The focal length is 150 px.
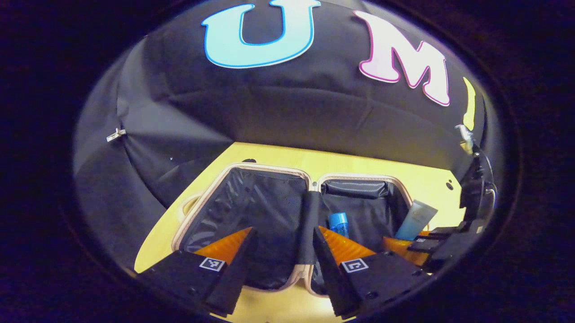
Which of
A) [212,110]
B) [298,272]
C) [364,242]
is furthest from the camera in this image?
[212,110]

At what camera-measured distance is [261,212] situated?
0.871ft

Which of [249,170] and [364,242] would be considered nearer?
[364,242]

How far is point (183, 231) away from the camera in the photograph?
186 millimetres

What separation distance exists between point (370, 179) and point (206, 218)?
0.382 metres

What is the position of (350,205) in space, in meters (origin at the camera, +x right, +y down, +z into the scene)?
(0.152, 0.112, 0.309)

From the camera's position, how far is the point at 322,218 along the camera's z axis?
0.279 m

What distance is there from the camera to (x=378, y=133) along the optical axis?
1.217 feet

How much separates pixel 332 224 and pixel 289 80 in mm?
375

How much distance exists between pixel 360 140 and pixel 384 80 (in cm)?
23.3

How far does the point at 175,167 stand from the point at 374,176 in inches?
29.15

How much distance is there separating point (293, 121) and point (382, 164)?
0.361 metres

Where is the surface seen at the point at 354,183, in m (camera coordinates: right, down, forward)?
(0.163, 0.053, 0.316)

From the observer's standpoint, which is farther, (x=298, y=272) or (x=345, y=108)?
(x=345, y=108)

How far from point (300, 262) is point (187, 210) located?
0.308 metres

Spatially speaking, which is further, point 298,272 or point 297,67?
point 297,67

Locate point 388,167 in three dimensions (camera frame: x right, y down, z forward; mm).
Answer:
(373, 14, 431)

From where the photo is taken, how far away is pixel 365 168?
436mm

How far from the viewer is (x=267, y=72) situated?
27.8cm

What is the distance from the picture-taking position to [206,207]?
251 millimetres

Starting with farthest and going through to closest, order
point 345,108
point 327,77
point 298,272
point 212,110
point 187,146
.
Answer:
point 187,146 > point 212,110 > point 345,108 > point 327,77 > point 298,272

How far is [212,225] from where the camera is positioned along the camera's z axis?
0.762 feet

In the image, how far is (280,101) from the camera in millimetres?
353
